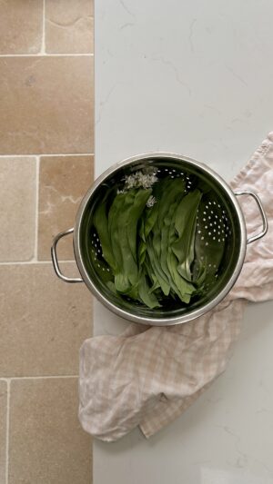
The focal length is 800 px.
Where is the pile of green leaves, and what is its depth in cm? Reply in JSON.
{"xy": [153, 242], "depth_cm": 120.2}
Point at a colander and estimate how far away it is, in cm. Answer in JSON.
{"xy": [207, 236], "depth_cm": 122.0}
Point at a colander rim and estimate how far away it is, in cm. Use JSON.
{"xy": [149, 319], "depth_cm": 110.5}
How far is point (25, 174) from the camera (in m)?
1.805
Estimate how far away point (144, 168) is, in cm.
117.1
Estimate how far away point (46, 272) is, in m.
1.761
